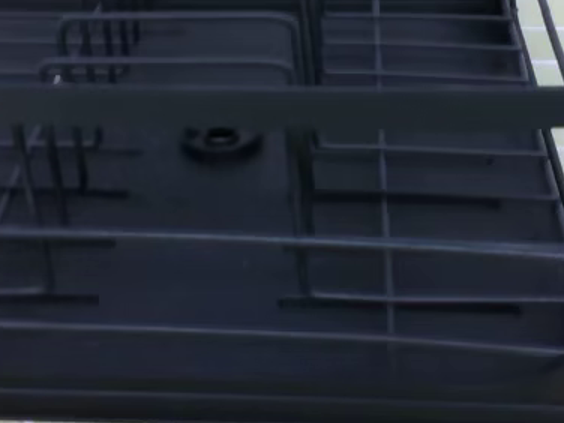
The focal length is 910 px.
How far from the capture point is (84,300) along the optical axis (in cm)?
33.1

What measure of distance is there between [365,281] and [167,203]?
9.2 centimetres

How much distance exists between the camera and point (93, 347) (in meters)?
0.310

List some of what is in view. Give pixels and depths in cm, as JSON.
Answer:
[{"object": "shelf", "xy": [218, 174], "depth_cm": 38.8}]

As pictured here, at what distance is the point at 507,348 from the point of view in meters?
0.287

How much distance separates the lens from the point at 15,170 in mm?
390

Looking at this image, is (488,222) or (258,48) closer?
(488,222)

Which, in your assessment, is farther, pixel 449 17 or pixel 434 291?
pixel 449 17

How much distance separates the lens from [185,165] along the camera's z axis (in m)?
0.392

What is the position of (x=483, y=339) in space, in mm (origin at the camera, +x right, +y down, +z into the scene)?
(69, 44, 312)

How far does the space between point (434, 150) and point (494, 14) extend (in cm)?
12.2

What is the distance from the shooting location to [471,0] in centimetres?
48.5

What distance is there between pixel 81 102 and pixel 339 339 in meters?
0.114

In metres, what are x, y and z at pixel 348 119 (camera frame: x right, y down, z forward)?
(0.017, -0.023, 0.231)

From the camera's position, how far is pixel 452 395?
0.961 ft

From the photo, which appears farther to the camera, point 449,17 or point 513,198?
point 449,17

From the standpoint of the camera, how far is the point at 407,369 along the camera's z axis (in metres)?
0.298

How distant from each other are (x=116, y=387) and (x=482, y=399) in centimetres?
11.8
